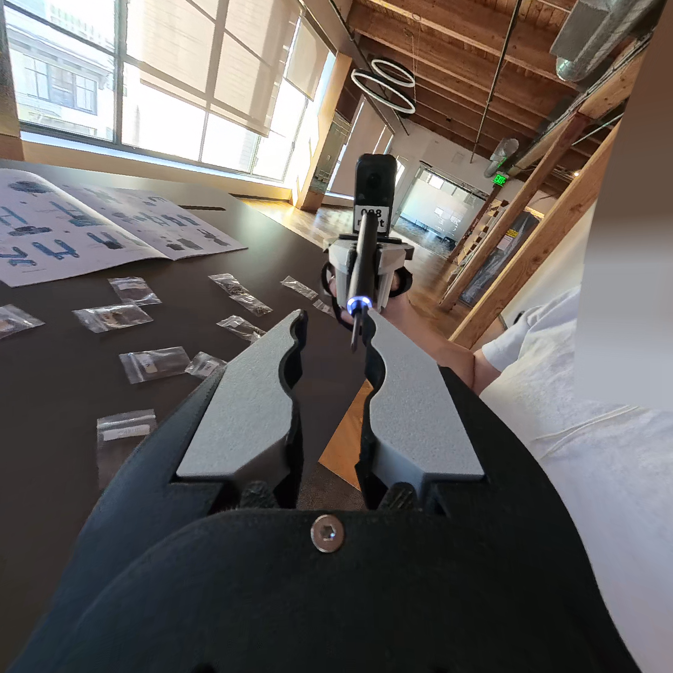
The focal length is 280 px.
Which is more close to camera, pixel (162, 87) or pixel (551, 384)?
Pixel (551, 384), it seems.
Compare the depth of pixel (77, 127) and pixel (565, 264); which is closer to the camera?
Should be pixel (77, 127).
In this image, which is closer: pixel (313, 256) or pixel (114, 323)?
Closer: pixel (114, 323)
